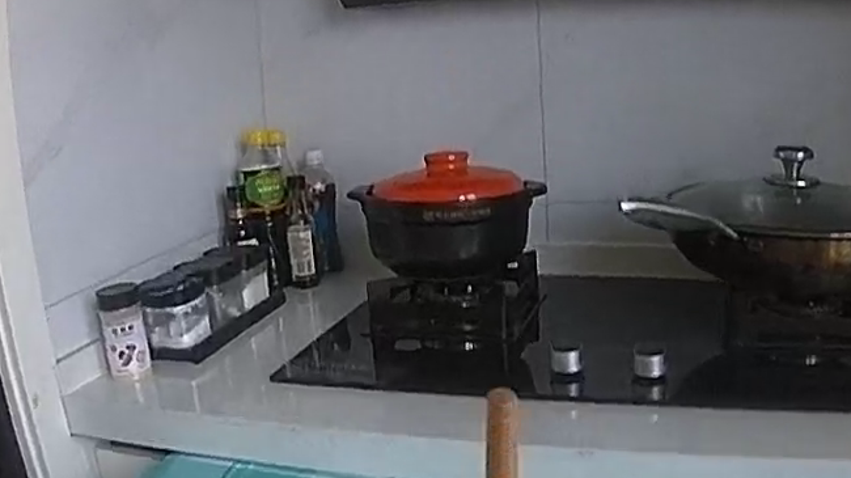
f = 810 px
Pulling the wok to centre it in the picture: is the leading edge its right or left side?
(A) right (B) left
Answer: (B)
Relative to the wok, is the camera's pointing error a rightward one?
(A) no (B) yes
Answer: (A)
